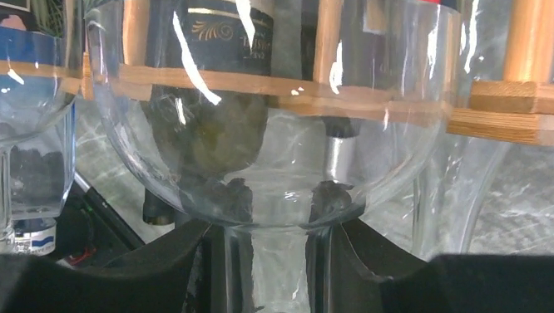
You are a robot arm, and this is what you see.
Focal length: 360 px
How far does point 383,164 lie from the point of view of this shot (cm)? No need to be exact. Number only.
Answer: 9
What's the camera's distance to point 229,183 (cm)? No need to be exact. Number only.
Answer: 8
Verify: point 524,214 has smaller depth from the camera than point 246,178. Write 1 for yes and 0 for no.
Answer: 0
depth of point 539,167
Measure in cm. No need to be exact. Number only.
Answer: 31
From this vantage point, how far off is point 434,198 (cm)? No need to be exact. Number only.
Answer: 34
